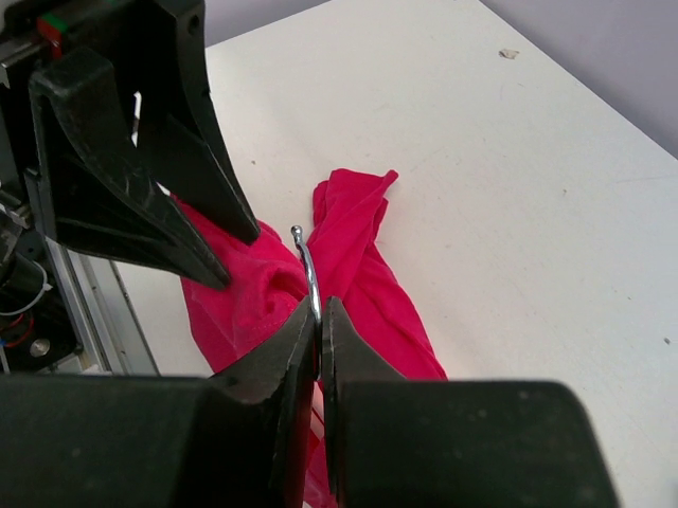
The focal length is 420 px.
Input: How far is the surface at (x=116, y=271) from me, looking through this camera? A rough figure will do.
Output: approx. 50 centimetres
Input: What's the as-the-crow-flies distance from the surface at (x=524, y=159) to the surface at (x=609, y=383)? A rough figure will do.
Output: approx. 30 centimetres
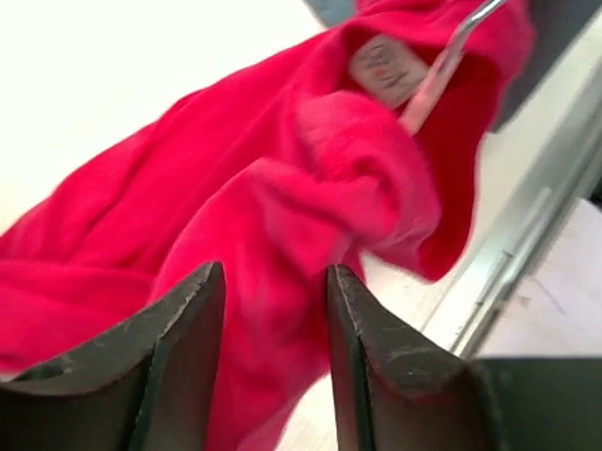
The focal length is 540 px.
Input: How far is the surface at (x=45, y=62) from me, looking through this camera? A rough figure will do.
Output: approx. 39 centimetres
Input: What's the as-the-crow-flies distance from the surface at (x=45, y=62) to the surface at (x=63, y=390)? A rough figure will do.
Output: approx. 40 centimetres
